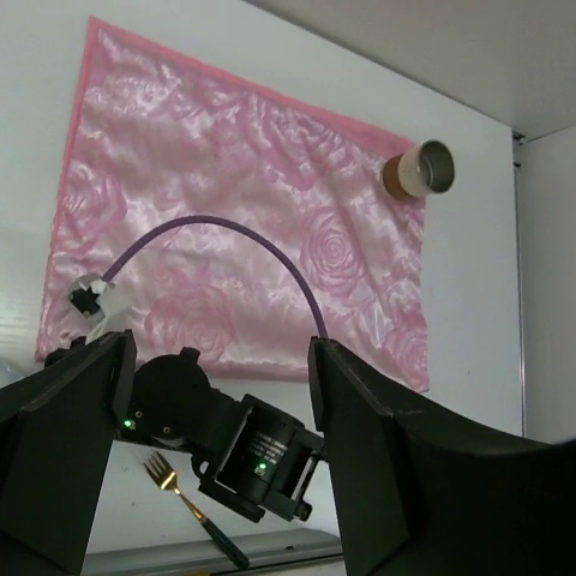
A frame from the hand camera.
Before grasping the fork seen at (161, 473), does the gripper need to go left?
yep

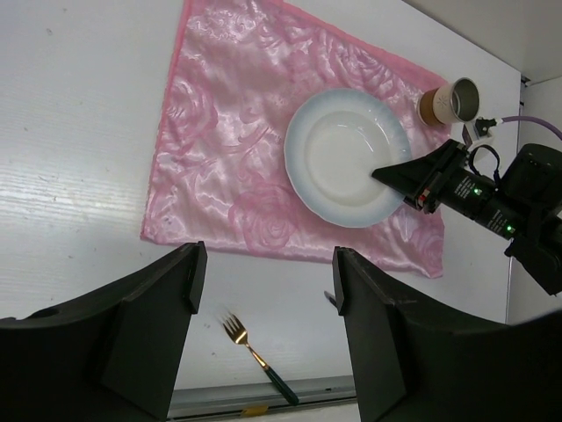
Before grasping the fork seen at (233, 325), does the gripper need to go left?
yep

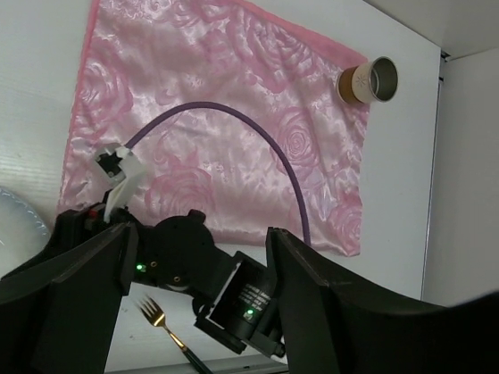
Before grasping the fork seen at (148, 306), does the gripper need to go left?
yep

